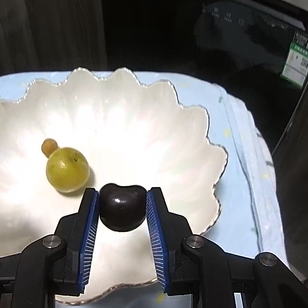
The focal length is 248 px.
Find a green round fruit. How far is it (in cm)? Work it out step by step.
Location: (67, 169)
Edge pixels: (56, 149), (77, 189)
Size in the image = √((77 − 56)² + (189 − 149)²) = 45 px
True size ≈ 4.7 cm
Depth = focal length × true size / size in the image = 248 × 4.7 / 45 = 25.9 cm
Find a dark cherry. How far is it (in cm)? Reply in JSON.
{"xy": [121, 206], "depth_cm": 11.8}
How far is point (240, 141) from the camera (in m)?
0.303
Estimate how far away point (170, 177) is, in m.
0.265
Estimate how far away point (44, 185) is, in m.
0.277
